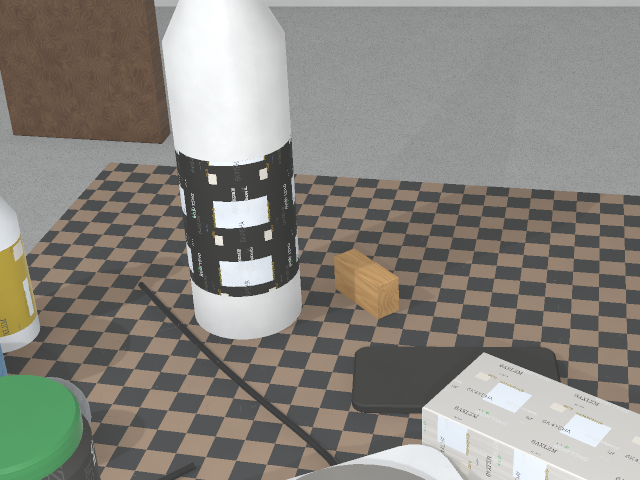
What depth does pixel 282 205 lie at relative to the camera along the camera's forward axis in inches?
31.95

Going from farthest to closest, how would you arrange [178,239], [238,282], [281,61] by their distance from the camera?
1. [178,239]
2. [238,282]
3. [281,61]

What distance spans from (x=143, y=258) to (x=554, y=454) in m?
0.476

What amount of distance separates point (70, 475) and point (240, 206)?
0.288 meters

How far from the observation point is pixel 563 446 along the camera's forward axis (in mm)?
609

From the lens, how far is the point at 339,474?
58.6cm

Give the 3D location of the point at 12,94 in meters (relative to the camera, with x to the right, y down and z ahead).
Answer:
(-0.891, -0.422, 3.129)

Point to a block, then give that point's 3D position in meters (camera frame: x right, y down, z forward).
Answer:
(366,283), at (0.037, 0.035, 0.863)

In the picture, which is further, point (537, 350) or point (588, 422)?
point (537, 350)

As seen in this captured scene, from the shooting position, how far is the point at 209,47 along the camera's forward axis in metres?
0.735

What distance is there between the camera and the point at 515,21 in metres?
3.888

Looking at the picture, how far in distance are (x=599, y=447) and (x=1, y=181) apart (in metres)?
2.559

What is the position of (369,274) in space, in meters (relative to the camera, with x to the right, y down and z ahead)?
(0.040, 0.028, 0.866)

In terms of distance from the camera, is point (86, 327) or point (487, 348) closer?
point (487, 348)

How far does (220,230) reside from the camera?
803 millimetres

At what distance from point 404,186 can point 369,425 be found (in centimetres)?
36.5

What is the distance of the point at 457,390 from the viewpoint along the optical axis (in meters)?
0.657

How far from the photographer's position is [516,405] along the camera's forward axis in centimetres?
64.2
